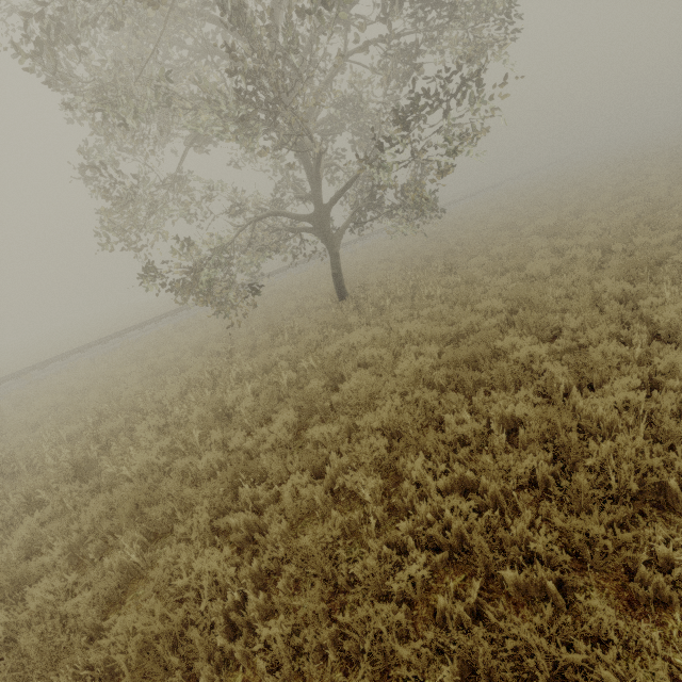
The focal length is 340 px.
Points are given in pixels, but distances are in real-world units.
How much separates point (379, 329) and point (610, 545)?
6.83 m

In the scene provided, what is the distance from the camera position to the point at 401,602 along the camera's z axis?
3.29m

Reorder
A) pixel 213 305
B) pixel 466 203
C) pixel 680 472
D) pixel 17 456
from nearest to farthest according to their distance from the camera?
pixel 680 472 < pixel 17 456 < pixel 213 305 < pixel 466 203

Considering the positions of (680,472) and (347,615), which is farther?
(680,472)

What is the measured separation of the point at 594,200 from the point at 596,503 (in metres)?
19.0

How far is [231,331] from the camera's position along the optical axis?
15133 millimetres

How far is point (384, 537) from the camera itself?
13.1 ft

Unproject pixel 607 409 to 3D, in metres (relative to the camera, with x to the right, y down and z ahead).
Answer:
(3.31, 0.85, 4.23)

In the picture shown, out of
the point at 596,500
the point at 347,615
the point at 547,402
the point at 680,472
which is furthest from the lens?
the point at 547,402

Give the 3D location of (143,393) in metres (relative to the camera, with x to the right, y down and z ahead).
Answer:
(-5.72, 1.53, 9.87)

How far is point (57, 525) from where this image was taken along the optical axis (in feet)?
18.3

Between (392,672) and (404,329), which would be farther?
(404,329)

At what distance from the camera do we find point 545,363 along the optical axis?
5.34 metres

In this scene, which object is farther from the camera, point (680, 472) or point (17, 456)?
point (17, 456)

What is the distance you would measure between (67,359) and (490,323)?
22.8 metres

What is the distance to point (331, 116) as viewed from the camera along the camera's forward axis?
1316cm

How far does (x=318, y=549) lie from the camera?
3590 mm

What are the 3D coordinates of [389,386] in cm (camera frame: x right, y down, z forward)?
(92, 86, 650)

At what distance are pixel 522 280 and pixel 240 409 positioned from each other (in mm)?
8200

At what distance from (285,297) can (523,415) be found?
14213 mm

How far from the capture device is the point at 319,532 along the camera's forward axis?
153 inches

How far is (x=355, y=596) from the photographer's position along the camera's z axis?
332cm
